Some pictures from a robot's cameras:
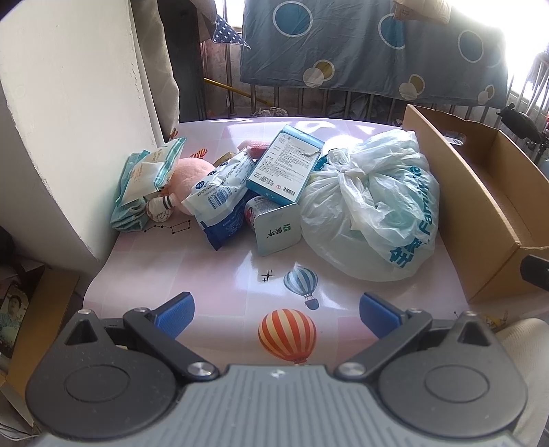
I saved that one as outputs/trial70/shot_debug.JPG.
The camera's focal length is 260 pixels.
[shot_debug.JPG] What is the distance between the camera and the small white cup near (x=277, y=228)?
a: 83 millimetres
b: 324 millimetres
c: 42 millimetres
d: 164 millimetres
b: 324 millimetres
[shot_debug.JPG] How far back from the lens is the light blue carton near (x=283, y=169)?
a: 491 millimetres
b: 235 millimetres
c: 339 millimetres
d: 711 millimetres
c: 339 millimetres
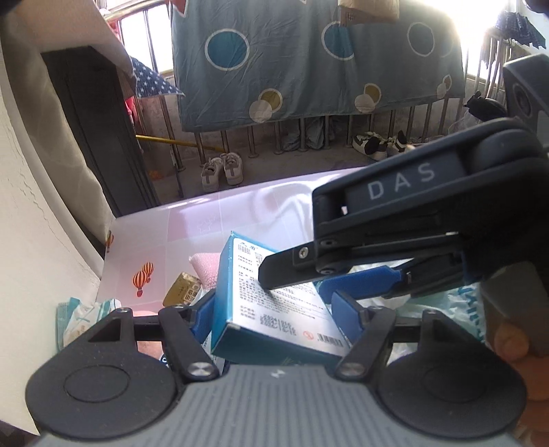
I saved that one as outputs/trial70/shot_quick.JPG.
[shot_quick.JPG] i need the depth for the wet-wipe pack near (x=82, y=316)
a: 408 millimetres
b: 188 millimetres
b: 188 millimetres
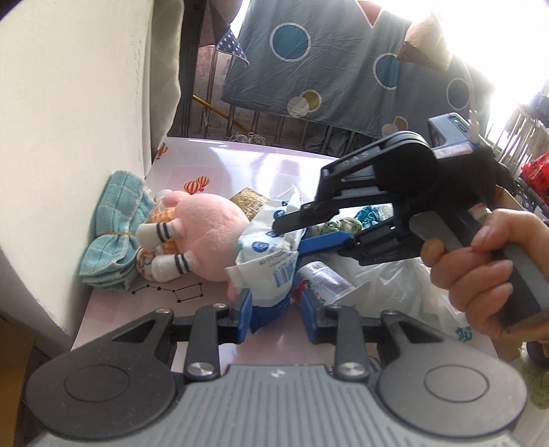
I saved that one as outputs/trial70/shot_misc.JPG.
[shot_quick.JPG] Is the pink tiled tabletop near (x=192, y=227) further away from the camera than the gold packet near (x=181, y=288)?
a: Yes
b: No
a: Yes
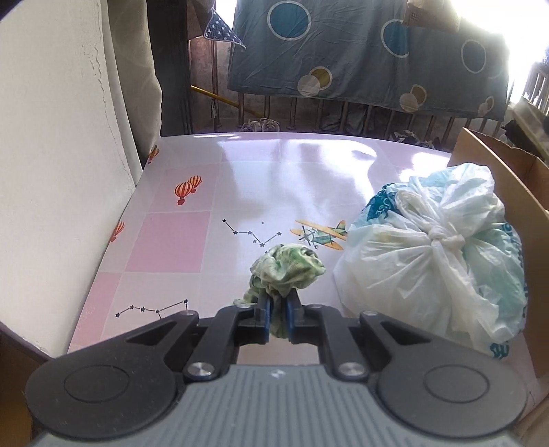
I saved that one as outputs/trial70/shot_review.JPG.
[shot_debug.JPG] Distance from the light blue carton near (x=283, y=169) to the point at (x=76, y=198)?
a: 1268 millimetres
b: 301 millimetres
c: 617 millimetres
b: 301 millimetres
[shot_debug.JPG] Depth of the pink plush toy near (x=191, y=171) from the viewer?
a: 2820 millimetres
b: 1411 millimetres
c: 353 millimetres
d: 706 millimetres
c: 353 millimetres
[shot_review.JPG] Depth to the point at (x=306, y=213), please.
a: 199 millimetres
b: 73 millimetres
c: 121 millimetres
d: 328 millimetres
d: 328 millimetres
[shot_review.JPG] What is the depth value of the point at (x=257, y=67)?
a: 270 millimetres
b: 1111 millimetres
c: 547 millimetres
b: 1111 millimetres
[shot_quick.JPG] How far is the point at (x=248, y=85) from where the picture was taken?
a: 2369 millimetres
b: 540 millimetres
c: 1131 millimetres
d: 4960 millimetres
c: 1131 millimetres
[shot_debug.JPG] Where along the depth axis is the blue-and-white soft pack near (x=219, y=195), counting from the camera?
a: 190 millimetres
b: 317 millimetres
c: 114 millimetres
b: 317 millimetres
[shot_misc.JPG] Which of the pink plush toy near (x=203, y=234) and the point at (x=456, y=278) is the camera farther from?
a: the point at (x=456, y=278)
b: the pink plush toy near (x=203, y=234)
b: the pink plush toy near (x=203, y=234)
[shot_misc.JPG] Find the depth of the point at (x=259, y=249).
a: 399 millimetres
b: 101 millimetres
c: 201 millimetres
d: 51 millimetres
c: 201 millimetres
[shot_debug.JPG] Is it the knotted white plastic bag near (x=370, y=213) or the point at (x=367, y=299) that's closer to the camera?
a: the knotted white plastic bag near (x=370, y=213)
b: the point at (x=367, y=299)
b: the point at (x=367, y=299)
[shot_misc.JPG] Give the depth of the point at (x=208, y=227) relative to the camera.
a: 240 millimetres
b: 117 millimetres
a: 240 millimetres
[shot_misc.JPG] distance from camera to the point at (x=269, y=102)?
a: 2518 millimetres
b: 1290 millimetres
b: 1290 millimetres
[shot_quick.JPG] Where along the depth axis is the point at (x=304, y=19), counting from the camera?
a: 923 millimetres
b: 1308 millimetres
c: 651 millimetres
a: 923 millimetres
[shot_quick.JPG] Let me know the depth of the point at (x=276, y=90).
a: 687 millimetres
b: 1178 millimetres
b: 1178 millimetres
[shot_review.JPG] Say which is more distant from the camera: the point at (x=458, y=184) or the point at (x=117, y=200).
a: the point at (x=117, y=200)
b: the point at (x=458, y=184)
a: the point at (x=117, y=200)
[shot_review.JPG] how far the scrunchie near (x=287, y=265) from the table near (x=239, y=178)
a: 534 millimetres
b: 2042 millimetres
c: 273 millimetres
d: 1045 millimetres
c: 273 millimetres
